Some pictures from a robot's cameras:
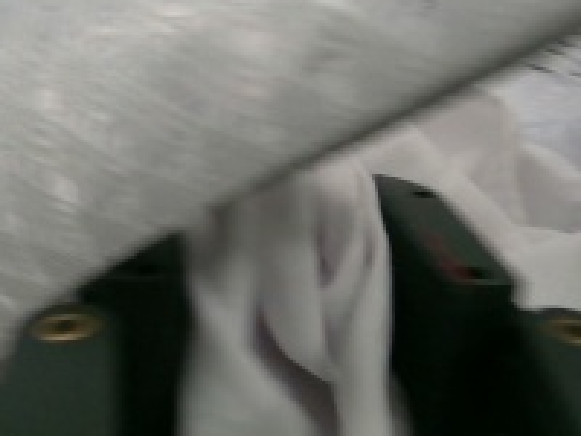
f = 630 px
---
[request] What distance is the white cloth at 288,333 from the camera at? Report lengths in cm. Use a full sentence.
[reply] The estimated depth of the white cloth at 288,333 from the camera is 8.5 centimetres.
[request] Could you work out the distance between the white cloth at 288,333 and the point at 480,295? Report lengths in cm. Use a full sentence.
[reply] The estimated distance from the point at 480,295 to the white cloth at 288,333 is 2.5 centimetres.
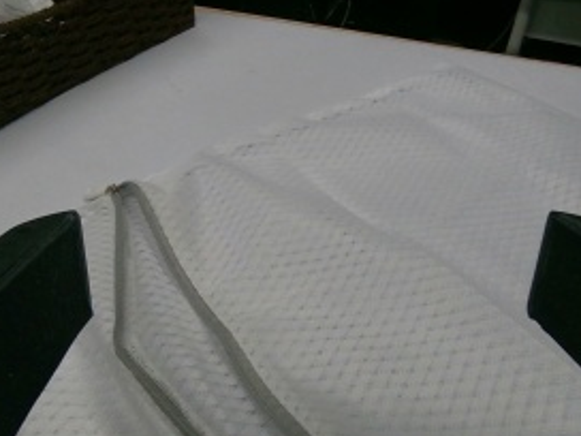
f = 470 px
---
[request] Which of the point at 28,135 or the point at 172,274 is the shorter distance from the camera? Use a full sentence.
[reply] Of the point at 28,135 and the point at 172,274, the lower depth value goes to the point at 172,274.
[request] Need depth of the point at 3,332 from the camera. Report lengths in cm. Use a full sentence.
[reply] The point at 3,332 is at a depth of 6.3 centimetres.
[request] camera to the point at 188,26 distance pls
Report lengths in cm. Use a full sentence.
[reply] The distance from the camera to the point at 188,26 comes out to 50.6 centimetres.
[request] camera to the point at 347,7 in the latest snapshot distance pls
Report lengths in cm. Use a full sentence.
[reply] The distance from the camera to the point at 347,7 in the latest snapshot comes out to 183.4 centimetres.
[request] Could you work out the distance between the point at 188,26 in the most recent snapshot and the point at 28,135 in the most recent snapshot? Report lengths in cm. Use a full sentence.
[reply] Measured in 3D, the distance from the point at 188,26 in the most recent snapshot to the point at 28,135 in the most recent snapshot is 23.5 centimetres.
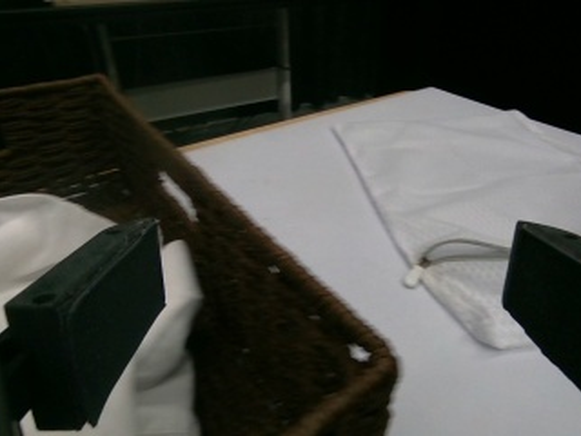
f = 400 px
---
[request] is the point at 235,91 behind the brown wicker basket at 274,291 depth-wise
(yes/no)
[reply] Yes
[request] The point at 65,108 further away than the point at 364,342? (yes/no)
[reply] Yes
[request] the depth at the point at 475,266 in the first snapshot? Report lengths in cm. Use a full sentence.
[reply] Seen from the camera, the point at 475,266 in the first snapshot lies at a depth of 8.0 centimetres.
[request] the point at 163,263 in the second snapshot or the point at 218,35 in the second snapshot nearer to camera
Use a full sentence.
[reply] Of the two, the point at 163,263 in the second snapshot and the point at 218,35 in the second snapshot, the one nearest the camera is the point at 163,263 in the second snapshot.
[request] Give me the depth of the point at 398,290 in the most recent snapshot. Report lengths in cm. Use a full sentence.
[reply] The distance from the camera to the point at 398,290 in the most recent snapshot is 30.3 centimetres.
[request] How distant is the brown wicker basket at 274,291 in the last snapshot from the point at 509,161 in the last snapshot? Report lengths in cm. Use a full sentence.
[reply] The distance from the point at 509,161 in the last snapshot to the brown wicker basket at 274,291 in the last snapshot is 41.1 centimetres.
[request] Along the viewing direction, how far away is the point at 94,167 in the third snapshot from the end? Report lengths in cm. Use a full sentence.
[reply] The point at 94,167 in the third snapshot from the end lies at roughly 7.8 centimetres from the camera.
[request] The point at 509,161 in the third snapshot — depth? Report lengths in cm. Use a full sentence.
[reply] The camera sees the point at 509,161 in the third snapshot at a depth of 46.4 centimetres.
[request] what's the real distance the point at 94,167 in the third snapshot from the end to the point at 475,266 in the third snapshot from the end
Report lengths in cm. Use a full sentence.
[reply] The Euclidean distance from the point at 94,167 in the third snapshot from the end to the point at 475,266 in the third snapshot from the end measures 4.9 centimetres.
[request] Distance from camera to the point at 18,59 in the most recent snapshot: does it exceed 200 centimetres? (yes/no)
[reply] No
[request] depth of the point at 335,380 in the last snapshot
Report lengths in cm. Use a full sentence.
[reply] The range from the camera to the point at 335,380 in the last snapshot is 14.8 centimetres.
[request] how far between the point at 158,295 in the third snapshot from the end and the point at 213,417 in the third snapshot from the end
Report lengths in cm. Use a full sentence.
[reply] The distance of the point at 158,295 in the third snapshot from the end from the point at 213,417 in the third snapshot from the end is about 1.8 centimetres.
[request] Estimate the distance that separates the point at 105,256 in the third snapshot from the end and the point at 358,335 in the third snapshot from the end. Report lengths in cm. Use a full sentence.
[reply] The distance from the point at 105,256 in the third snapshot from the end to the point at 358,335 in the third snapshot from the end is 3.5 centimetres.
